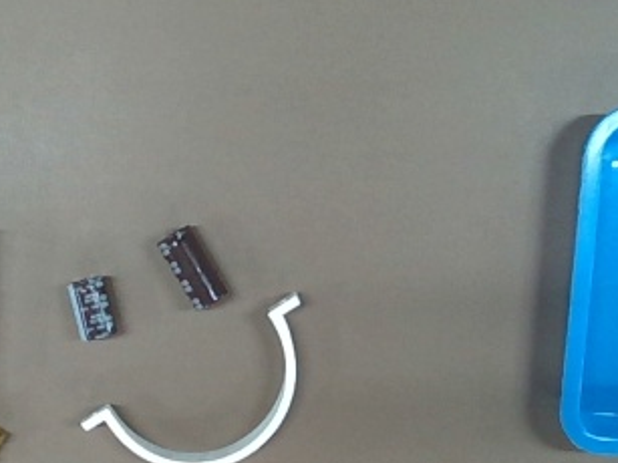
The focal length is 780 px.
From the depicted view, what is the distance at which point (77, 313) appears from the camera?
580mm

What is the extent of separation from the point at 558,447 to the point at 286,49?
0.386m

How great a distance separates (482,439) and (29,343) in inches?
14.85

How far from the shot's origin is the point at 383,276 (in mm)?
631

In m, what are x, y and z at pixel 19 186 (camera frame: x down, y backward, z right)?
(-0.036, -0.597, -0.228)

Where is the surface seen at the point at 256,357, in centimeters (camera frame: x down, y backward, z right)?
(10.1, -62.3, -4.2)

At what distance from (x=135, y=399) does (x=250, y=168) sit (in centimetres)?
20.7

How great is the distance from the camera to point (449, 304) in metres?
0.637

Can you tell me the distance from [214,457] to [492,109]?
1.134 feet

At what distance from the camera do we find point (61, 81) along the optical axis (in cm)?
59.8

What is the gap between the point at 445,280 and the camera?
0.636 meters

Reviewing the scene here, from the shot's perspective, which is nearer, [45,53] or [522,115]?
[45,53]

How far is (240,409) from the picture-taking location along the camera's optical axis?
2.044 ft

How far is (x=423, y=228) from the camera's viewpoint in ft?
2.075

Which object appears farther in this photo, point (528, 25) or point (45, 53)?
point (528, 25)

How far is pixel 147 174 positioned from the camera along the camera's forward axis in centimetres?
60.8

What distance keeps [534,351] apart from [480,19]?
10.25 inches

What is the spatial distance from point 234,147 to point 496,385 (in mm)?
283

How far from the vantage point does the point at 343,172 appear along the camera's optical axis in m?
0.624

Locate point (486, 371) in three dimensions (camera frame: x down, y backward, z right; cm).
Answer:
(11.4, -64.3, 14.1)
